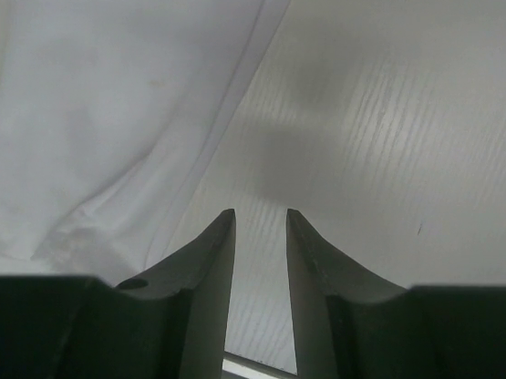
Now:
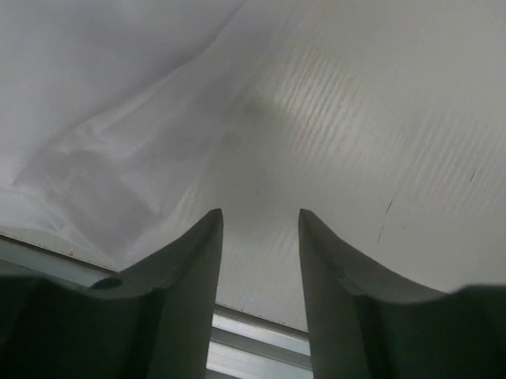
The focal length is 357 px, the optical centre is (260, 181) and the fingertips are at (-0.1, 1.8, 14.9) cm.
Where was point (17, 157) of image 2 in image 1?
[32, 239]
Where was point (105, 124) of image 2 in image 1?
[95, 206]
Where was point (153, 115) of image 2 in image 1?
[132, 192]
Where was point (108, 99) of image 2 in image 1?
[96, 187]
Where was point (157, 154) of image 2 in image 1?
[137, 223]
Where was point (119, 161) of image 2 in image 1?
[109, 233]
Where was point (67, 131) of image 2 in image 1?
[68, 215]
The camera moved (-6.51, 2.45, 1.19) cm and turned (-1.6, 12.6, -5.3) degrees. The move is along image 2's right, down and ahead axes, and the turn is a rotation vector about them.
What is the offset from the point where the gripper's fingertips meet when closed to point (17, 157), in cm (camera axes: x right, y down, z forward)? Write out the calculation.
In image 1: (32, 239)
Lens distortion: small
Corrected for the turn = (32, 239) rotated by (1.6, -12.6, 5.3) degrees = (-103, 210)
Shift in x = -103 - 17 = -120 px
Pixels from centre = -103 - 260 = -363 px
Depth = (focal length · move right - pixels from centre · move ahead) / shift = (357 · (-6.51) - (-363) · 1.19) / (-120) = (-2324.07 - (-431.97)) / (-120) = -1892.1 / (-120) = 15.8 cm
Right of the camera ≈ -10.9 cm
Down from the camera ≈ -1.1 cm
From the fingertips = (right, down, depth) - fingertips = (-10.9, -1.1, 15.8) - (-0.1, 1.8, 14.9) = (-10.8, -2.9, 0.9) cm
Would the fingertips close on that exact spot? no
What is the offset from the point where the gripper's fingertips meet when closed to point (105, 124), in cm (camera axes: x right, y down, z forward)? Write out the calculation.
In image 1: (95, 206)
Lens distortion: small
Corrected for the turn = (95, 206) rotated by (1.6, -12.6, 5.3) degrees = (-14, 177)
Shift in x = -14 - 105 = -119 px
Pixels from centre = -14 - 260 = -274 px
Depth = (focal length · move right - pixels from centre · move ahead) / shift = (357 · (-6.51) - (-274) · 1.19) / (-119) = (-2324.07 - (-326.06)) / (-119) = -1998.01 / (-119) = 16.8 cm
Right of the camera = (x - centre x) · depth / focal length = (105 - 260) · 16.8 / 357 = -7.3 cm
Down from the camera = (y - centre y) · depth / focal length = (124 - 181) · 16.8 / 357 = -2.7 cm
From the fingertips = (right, down, depth) - fingertips = (-7.3, -2.7, 16.8) - (-0.1, 1.8, 14.9) = (-7.2, -4.5, 1.9) cm
Would the fingertips close on that exact spot? no
